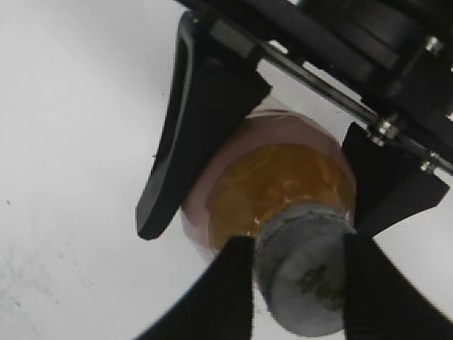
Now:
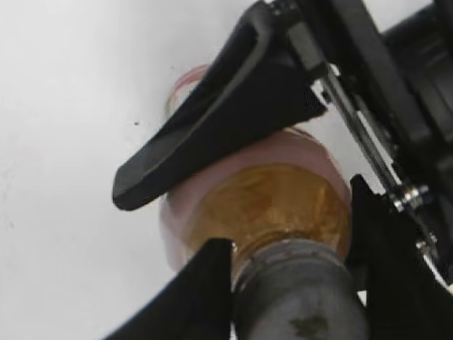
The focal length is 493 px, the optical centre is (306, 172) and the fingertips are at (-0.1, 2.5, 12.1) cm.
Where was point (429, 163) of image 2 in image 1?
[382, 94]
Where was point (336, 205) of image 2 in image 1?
[324, 163]
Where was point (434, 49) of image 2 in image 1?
out of view
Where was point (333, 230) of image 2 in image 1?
[329, 185]
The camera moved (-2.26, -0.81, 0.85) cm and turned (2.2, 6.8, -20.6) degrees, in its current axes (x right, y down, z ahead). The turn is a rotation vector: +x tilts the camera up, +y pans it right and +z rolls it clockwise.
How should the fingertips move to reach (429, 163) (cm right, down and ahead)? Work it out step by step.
In image 1: (382, 94)
Lens distortion: small
Without the rotation = (382, 94) rotated by (-2.2, -6.8, 20.6) degrees = (343, 135)
Disparity in x = 343 - 429 = -86 px
Pixels from centre = 343 - 306 = 37 px
Depth = (focal length · move right - pixels from centre · move ahead) / disparity = (493 · (-2.26) - 37 · 0.85) / (-86) = (-1114.18 - 31.45) / (-86) = -1145.63 / (-86) = 13.3 cm
Right of the camera = (x - centre x) · depth / focal length = (429 - 306) · 13.3 / 493 = 3.3 cm
Down from the camera = (y - centre y) · depth / focal length = (163 - 172) · 13.3 / 493 = -0.2 cm
Offset = (right, down, depth) - fingertips = (3.3, -0.2, 13.3) - (-0.1, 2.5, 12.1) = (3.4, -2.7, 1.2) cm
Between the fingers? no
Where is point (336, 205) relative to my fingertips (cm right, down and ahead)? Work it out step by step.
In image 1: (324, 163)
Lens distortion: small
Without the rotation = (324, 163) rotated by (-2.2, -6.8, 20.6) degrees = (265, 178)
Disparity in x = 265 - 336 = -71 px
Pixels from centre = 265 - 306 = -41 px
Depth = (focal length · move right - pixels from centre · move ahead) / disparity = (493 · (-2.26) - (-41) · 0.85) / (-71) = (-1114.18 - (-34.85)) / (-71) = -1079.33 / (-71) = 15.2 cm
Right of the camera = (x - centre x) · depth / focal length = (336 - 306) · 15.2 / 493 = 0.9 cm
Down from the camera = (y - centre y) · depth / focal length = (205 - 172) · 15.2 / 493 = 1.0 cm
Offset = (right, down, depth) - fingertips = (0.9, 1.0, 15.2) - (-0.1, 2.5, 12.1) = (1.0, -1.5, 3.1) cm
Between the fingers? no
